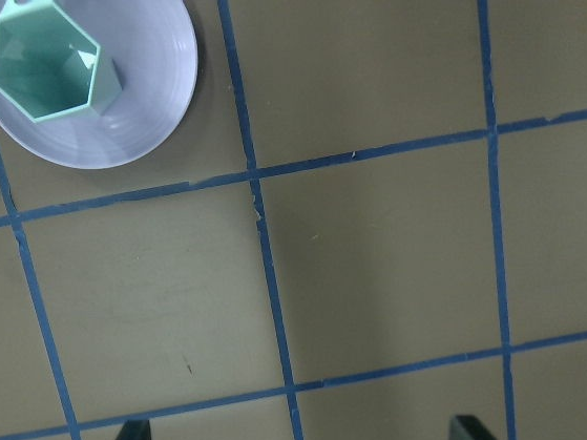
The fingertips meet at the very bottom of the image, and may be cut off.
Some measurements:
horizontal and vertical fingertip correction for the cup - 0.203 m to the left, then 0.192 m up
